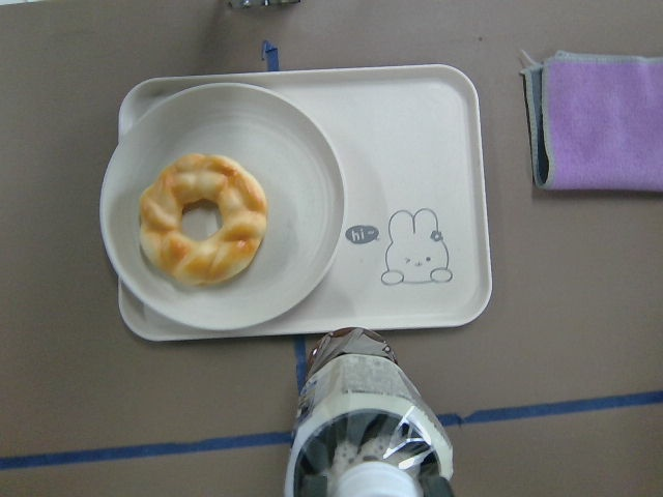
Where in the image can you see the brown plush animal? Can't see any brown plush animal.
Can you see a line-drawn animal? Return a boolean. True
